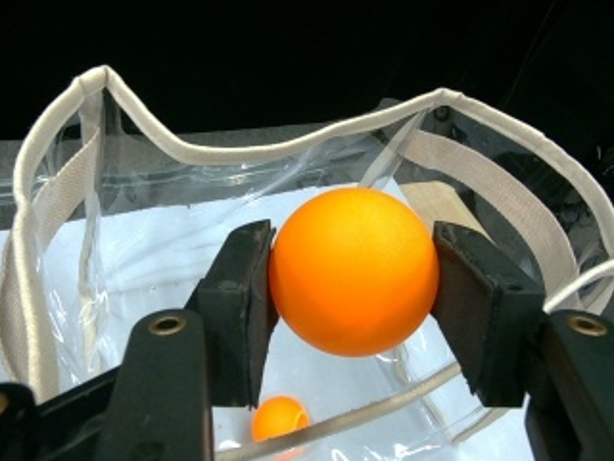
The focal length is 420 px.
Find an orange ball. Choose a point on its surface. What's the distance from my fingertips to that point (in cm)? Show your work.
Where the fingertips would meet: pixel (350, 254), depth ≈ 11.2 cm
Orange ball: pixel (281, 417), depth ≈ 27.7 cm
Forward = object depth - fingertip depth = 27.7 - 11.2 = 16.5 cm
Right of the fingertips ≈ -3.3 cm
Down from the fingertips ≈ 11.8 cm
Distance = sqrt(forward^2 + right^2 + down^2) = sqrt(16.5^2 + (-3.3)^2 + 11.8^2) = 20.6 cm
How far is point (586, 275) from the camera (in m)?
0.172
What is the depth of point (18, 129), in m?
1.035
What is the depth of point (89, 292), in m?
0.336
